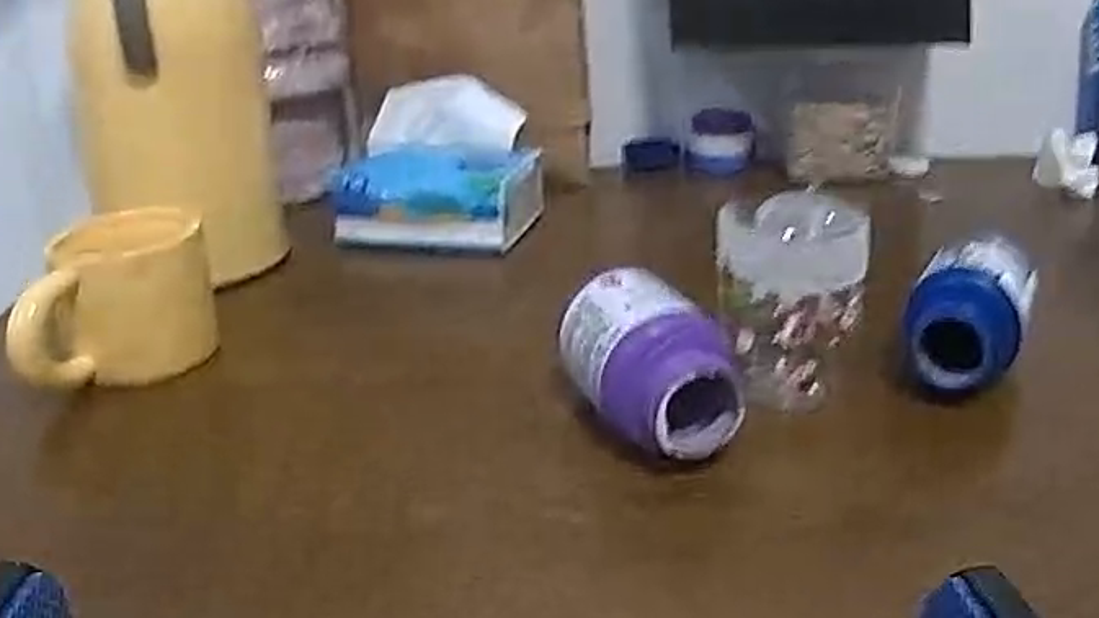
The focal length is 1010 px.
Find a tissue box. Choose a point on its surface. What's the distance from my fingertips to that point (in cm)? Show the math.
Where the fingertips would meet: pixel (487, 545), depth ≈ 13.1 cm
Tissue box: pixel (467, 201), depth ≈ 69.6 cm
Forward = object depth - fingertip depth = 69.6 - 13.1 = 56.5 cm
Right of the fingertips ≈ -1.5 cm
Down from the fingertips ≈ -9.1 cm
Straight-line distance = √(forward² + right² + down²) = √(56.5² + (-1.5)² + (-9.1)²) = 57.2 cm
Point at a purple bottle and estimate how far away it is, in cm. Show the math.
Pixel: (649, 363)
Edges: (603, 416), (706, 314)
Apparent size = √((706 - 603)² + (416 - 314)²) = 145 px
True size ≈ 6.1 cm
Distance = focal length · true size / apparent size = 1010 · 6.1 / 145 = 42.5 cm
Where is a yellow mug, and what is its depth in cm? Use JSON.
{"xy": [123, 304], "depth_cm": 52.1}
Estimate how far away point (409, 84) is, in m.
0.786
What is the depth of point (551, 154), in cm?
86.4
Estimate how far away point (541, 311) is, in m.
0.602
